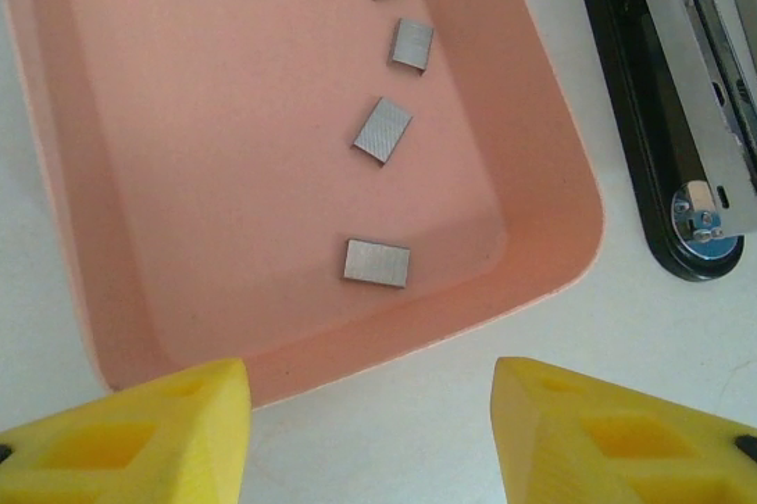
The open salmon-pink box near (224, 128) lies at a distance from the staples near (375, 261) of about 6.3 centimeters.
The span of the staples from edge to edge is 1.3 centimeters.
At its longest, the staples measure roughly 1.9 centimeters.
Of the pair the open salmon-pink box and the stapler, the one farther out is the stapler.
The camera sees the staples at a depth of 16.6 centimeters.
